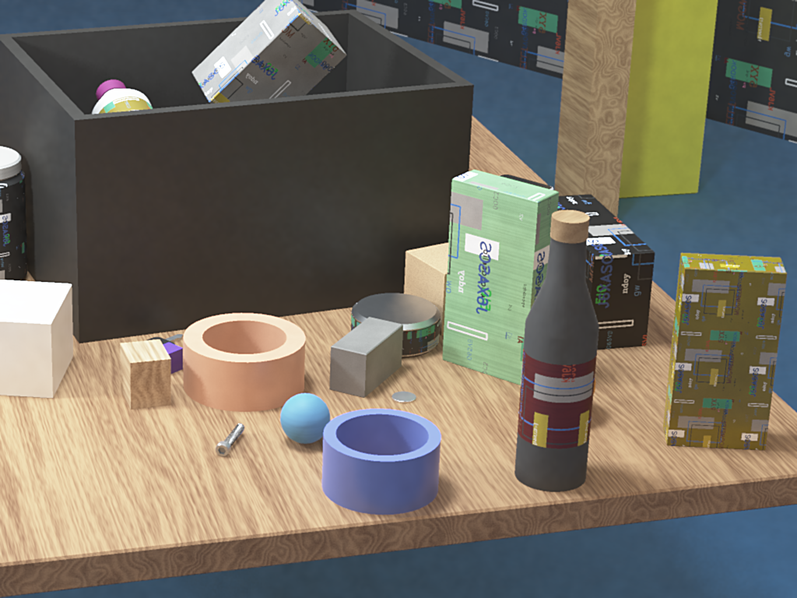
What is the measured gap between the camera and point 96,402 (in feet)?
5.847

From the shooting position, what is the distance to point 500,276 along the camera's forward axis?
72.00 inches

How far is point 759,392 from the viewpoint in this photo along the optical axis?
172.8cm

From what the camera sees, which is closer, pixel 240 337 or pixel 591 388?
pixel 591 388

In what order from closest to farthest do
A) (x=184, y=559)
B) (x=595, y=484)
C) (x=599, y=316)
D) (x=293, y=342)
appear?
1. (x=184, y=559)
2. (x=595, y=484)
3. (x=293, y=342)
4. (x=599, y=316)

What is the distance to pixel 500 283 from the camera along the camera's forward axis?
1831mm

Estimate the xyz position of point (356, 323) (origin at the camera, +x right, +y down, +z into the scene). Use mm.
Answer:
(-39, 23, 1902)

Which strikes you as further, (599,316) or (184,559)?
(599,316)

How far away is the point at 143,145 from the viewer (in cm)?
185.1

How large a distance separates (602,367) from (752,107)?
283.0 centimetres

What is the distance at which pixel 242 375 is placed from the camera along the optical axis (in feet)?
5.789

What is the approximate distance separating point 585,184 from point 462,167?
197.6 centimetres

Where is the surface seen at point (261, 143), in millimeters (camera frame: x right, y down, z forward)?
(-129, -146, 1899)

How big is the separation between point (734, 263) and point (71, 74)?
770 mm

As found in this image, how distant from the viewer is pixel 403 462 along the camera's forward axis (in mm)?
1600

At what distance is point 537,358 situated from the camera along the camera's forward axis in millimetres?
1625

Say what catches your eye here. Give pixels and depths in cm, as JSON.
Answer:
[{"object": "can", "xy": [406, 314], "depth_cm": 190.7}]

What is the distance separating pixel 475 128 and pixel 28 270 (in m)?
0.720
